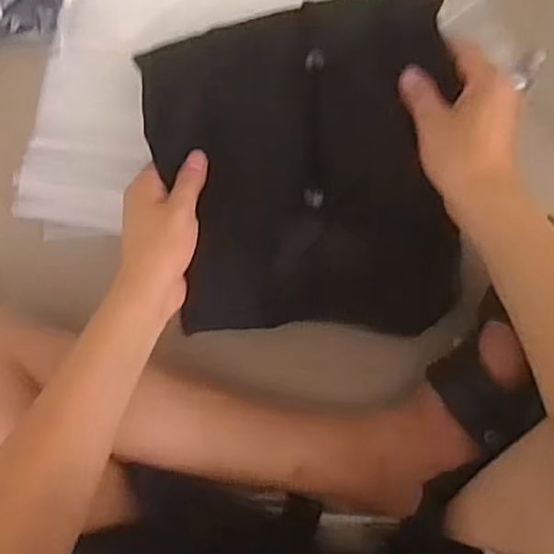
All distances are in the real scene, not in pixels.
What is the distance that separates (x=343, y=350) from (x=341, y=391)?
0.04 meters

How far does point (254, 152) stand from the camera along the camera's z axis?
0.55 m

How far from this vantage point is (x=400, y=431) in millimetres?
580

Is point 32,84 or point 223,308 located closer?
point 223,308

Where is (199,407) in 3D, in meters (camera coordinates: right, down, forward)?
(-0.071, 0.114, 0.536)

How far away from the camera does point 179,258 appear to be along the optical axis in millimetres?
496

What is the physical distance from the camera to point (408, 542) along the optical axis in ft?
1.78

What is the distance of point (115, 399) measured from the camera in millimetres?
460

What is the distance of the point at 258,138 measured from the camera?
551 millimetres

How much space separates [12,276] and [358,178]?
372mm

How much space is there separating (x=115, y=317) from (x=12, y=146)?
11.64 inches

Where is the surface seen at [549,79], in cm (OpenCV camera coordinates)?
(25.4, -19.1, 67.0)

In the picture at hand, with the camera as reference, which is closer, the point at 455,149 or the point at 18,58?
the point at 455,149

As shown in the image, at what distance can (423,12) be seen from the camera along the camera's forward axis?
57.4 centimetres

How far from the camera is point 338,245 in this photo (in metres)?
0.56

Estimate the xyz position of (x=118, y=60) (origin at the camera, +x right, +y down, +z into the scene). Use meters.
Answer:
(-0.175, -0.234, 0.654)

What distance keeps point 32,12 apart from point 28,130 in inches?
4.73

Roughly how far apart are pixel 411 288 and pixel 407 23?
0.23m

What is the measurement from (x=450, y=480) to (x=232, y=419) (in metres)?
0.18

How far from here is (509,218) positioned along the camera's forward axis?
47.0 centimetres
